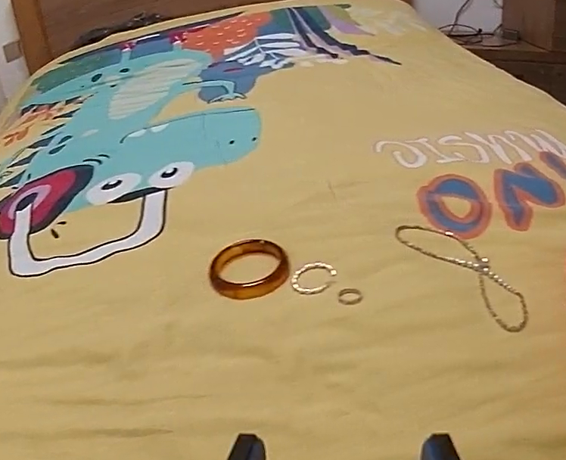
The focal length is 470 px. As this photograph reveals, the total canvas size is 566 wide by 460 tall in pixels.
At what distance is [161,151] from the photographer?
731mm

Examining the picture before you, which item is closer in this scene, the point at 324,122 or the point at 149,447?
the point at 149,447

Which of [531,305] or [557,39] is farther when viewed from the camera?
[557,39]

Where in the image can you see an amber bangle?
(248,267)

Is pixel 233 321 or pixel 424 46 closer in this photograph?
pixel 233 321

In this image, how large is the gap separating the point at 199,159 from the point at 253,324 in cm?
35.4

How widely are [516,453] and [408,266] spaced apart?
199 mm

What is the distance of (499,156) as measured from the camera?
1.876 feet

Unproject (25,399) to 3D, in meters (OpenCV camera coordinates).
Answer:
(-0.240, 0.139, 0.358)

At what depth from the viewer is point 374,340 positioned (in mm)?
350

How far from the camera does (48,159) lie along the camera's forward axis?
0.833 meters

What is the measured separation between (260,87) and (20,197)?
51.9 centimetres

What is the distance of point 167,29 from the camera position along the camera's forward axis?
4.690 ft

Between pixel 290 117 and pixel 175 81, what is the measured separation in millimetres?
489

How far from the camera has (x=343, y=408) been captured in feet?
1.002

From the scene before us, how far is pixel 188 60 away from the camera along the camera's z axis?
4.183ft

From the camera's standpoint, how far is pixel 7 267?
55.0cm

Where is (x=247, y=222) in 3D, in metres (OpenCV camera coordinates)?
(-0.038, -0.008, 0.510)

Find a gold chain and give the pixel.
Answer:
(482, 273)
